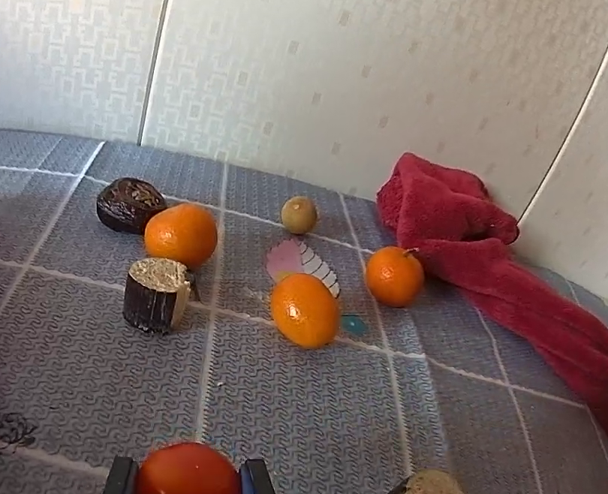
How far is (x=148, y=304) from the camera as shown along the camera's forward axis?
0.20 metres

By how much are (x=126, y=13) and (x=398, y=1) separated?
21.1 cm

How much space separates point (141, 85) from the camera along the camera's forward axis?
347 millimetres

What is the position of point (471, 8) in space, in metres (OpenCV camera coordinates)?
(0.153, -0.207, 0.341)

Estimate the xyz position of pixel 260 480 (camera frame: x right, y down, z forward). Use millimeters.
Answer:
(-9, 55, 100)

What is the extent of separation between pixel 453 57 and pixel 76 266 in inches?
13.44

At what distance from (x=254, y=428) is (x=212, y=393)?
25 mm

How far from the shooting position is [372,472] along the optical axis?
191 mm

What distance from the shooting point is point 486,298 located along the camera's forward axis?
34.2cm

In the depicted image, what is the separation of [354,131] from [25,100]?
280 millimetres

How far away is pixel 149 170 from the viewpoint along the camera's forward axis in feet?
1.10

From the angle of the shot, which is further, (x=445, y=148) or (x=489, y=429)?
(x=445, y=148)

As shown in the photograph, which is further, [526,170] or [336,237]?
[526,170]

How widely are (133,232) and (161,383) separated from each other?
0.10 metres

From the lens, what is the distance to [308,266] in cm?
30.1

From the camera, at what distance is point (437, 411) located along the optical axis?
0.779 feet

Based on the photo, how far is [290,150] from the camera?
401mm

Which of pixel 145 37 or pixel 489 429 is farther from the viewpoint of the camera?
pixel 145 37

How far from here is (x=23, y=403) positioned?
0.486 ft

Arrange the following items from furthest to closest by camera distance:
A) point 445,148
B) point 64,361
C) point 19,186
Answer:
point 445,148 → point 19,186 → point 64,361

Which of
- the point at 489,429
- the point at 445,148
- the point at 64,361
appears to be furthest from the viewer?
the point at 445,148

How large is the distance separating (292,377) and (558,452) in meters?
0.20

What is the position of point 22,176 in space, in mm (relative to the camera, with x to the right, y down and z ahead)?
(-189, -58, 276)
